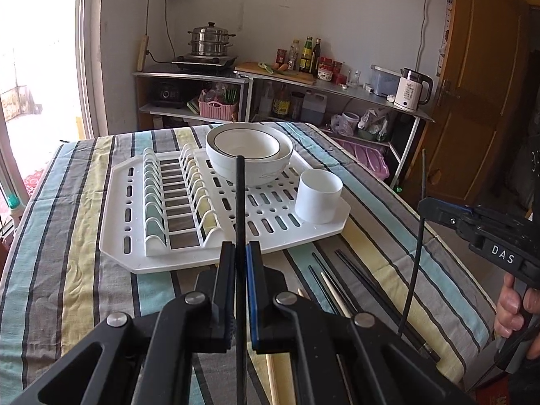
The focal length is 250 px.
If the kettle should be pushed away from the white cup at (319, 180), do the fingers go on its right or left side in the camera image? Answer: left
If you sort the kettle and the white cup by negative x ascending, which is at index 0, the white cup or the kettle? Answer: the kettle
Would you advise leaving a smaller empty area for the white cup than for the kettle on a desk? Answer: yes
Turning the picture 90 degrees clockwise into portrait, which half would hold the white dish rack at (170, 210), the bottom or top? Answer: top
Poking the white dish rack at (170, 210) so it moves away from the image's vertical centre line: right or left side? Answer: right
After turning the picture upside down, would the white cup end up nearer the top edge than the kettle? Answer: yes
